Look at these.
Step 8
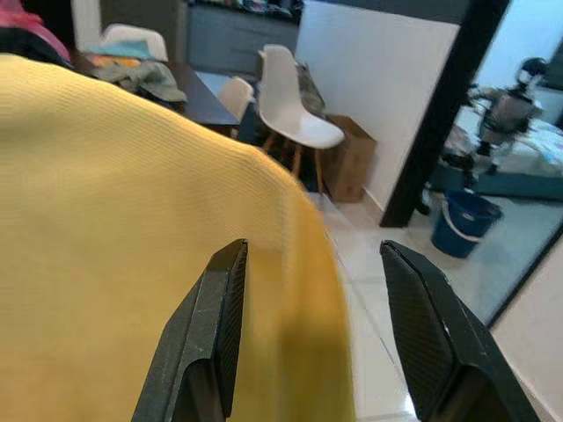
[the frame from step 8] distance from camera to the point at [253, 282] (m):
0.11
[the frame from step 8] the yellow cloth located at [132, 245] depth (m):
0.12
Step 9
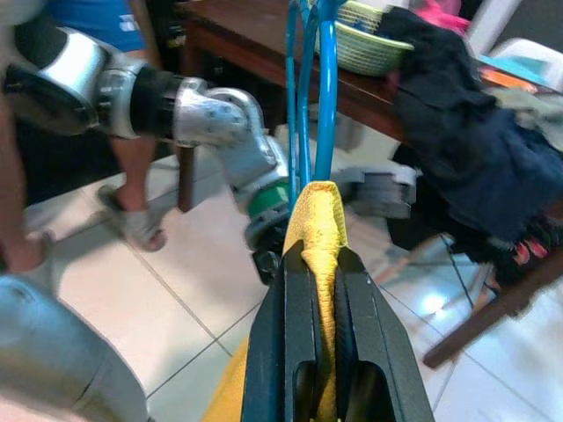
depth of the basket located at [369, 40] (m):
0.62
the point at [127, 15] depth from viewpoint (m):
0.73
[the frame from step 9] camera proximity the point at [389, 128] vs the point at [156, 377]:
point at [389, 128]
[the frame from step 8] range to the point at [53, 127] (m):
0.11
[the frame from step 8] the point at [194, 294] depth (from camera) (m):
0.08
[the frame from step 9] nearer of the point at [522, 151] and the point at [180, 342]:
point at [522, 151]
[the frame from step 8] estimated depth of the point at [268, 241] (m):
0.10
